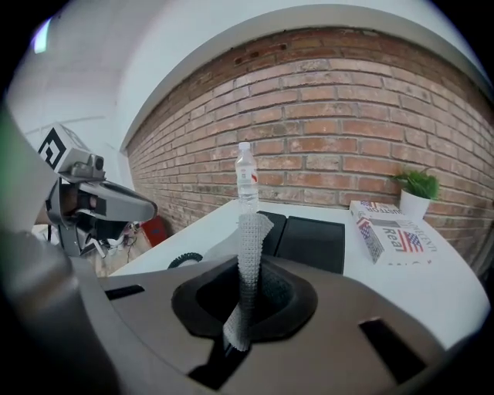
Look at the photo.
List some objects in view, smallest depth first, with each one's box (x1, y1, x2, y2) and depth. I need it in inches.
1. black coiled cable: [168, 252, 203, 268], 7.9 in
2. clear plastic bottle: [235, 142, 259, 214], 12.8 in
3. red box: [141, 216, 168, 247], 36.4 in

